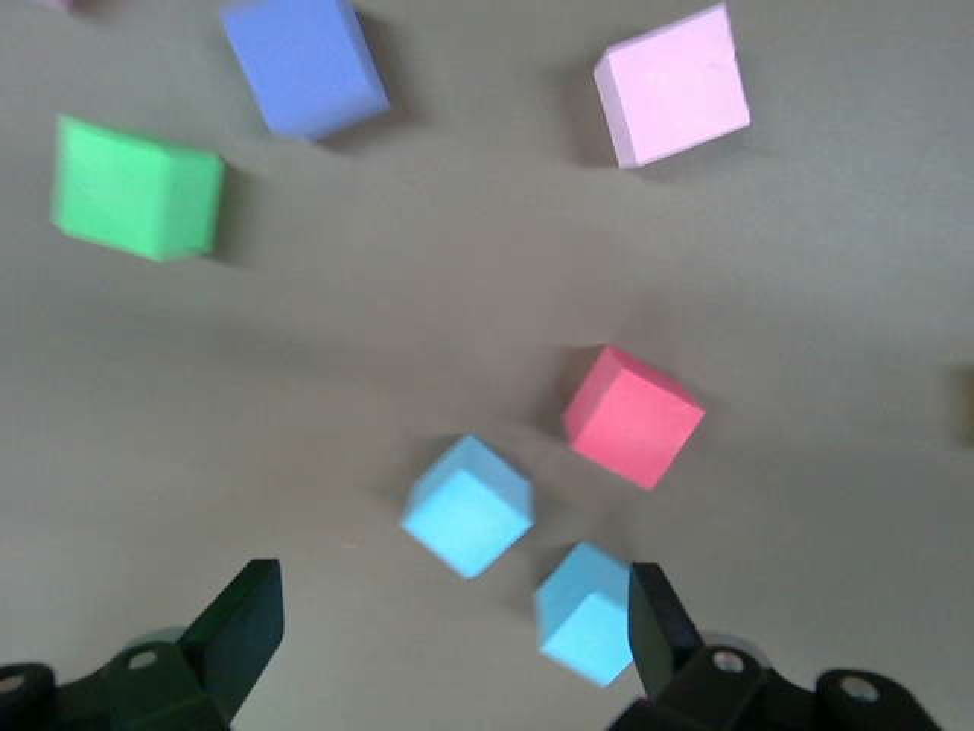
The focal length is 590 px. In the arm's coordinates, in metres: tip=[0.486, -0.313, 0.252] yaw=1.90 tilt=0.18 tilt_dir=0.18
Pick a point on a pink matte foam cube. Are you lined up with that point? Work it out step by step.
Pink matte foam cube: at (671, 90)
Where the gripper would land: (486, 362)
Offset right in the picture ≈ 0.102 m
Offset up in the picture ≈ 0.163 m
Picture right, in the arm's axes = (cos(yaw), sin(yaw)) = (cos(1.90), sin(1.90)) = (-0.323, 0.946)
Picture up, in the arm's axes = (-sin(yaw), cos(yaw)) = (-0.946, -0.323)
Move = offset right × picture right + offset up × picture up = 0.102 × (-0.323, 0.946) + 0.163 × (-0.946, -0.323) = (-0.187, 0.044) m
New position = tip + move = (0.486, -0.313) + (-0.187, 0.044) = (0.299, -0.269) m
Distance to move = √((-0.187)² + 0.044²) = 0.192 m
Lined up (within 0.02 m)? 0.192 ≥ 0.02, so no
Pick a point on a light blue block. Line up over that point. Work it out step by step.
Light blue block: at (583, 600)
Where the gripper would land: (486, 362)
Offset right in the picture ≈ 0.065 m
Offset up in the picture ≈ -0.152 m
Picture right, in the arm's axes = (cos(yaw), sin(yaw)) = (cos(1.90), sin(1.90)) = (-0.323, 0.946)
Picture up, in the arm's axes = (-sin(yaw), cos(yaw)) = (-0.946, -0.323)
Move = offset right × picture right + offset up × picture up = 0.065 × (-0.323, 0.946) + (-0.152) × (-0.946, -0.323) = (0.123, 0.111) m
New position = tip + move = (0.486, -0.313) + (0.123, 0.111) = (0.609, -0.202) m
Distance to move = √(0.123² + 0.111²) = 0.166 m
Lined up before the move (within 0.02 m)? 0.166 ≥ 0.02, so no
